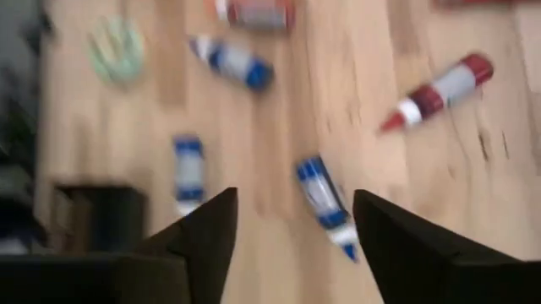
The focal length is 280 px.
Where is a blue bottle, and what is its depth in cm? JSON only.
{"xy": [313, 174], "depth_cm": 29.0}
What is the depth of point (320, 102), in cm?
33.0
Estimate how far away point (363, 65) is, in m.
0.33
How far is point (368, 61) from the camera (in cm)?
32.4
